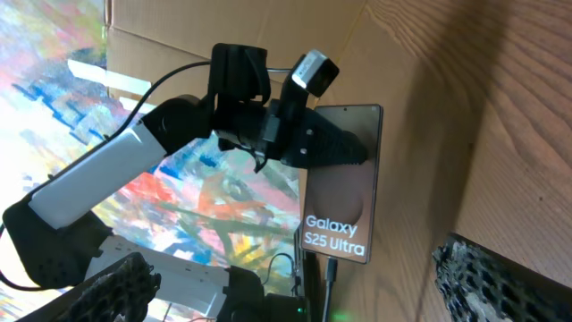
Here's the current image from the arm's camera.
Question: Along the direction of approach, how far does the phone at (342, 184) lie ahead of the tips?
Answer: approx. 19 cm

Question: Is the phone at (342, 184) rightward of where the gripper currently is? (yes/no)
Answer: yes

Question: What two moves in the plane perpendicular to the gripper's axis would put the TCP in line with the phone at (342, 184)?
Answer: 6 cm right / 8 cm down

